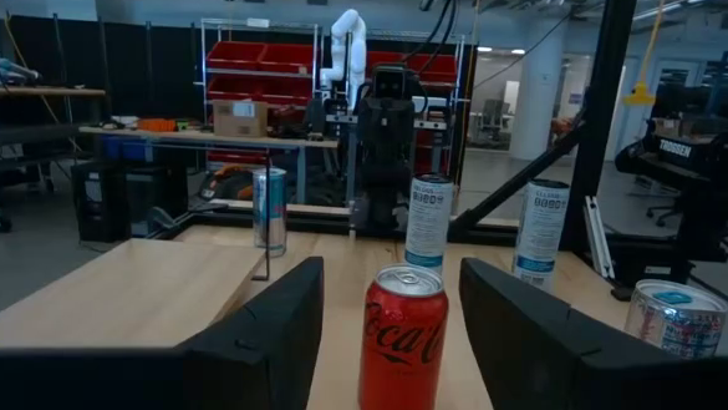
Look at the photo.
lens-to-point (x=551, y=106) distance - 15.3 feet
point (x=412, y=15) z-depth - 15.3 feet
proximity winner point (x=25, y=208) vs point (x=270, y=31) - point (x=25, y=208)
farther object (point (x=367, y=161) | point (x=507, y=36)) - point (x=507, y=36)
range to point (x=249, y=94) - 11.8 feet
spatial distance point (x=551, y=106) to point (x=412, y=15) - 6.3 feet
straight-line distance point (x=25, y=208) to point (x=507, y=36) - 16.7 feet
